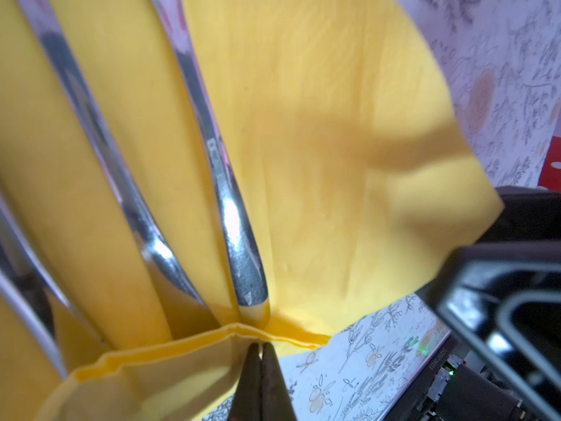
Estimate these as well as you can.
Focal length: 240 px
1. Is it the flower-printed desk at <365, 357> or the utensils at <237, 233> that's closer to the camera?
The utensils.
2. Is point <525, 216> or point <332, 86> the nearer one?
Point <332, 86>.
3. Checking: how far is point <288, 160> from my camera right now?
Roughly 3.0 in.
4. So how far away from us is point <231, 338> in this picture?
Roughly 3.2 in.
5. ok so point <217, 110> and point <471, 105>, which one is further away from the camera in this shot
Point <471, 105>.
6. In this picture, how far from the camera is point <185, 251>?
Roughly 2.8 in.
